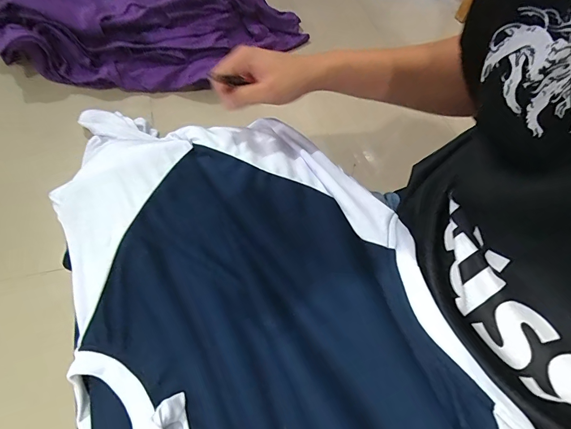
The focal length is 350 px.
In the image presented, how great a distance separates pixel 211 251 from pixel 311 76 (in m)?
0.210

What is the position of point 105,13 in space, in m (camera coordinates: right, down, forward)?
(-0.373, -0.415, 0.687)

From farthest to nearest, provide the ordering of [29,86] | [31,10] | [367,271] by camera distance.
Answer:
1. [29,86]
2. [31,10]
3. [367,271]

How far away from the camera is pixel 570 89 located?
200 mm

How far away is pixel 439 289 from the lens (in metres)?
0.297

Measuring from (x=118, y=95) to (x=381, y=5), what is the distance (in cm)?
93.5

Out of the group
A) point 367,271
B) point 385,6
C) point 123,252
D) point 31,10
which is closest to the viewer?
point 367,271

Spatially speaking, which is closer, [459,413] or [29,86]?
[459,413]

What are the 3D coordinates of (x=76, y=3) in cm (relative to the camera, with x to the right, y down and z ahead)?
(-41.8, -42.1, 66.1)

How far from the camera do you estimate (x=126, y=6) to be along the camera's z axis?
69.7 cm

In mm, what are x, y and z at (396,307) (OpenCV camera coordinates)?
(88, 74, 291)

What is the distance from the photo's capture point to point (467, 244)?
0.933ft

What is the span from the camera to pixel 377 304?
0.959ft

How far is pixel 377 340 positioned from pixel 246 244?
140 millimetres

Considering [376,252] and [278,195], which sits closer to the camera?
[376,252]

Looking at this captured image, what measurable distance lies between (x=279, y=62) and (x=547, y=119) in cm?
24.1

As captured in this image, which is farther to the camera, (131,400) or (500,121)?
(131,400)

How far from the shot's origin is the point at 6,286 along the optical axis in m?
0.473

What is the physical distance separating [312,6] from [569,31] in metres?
1.054

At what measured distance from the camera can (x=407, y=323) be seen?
286mm

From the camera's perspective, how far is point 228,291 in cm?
33.8

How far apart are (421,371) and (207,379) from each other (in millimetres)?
178

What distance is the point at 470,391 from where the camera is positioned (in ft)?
0.844
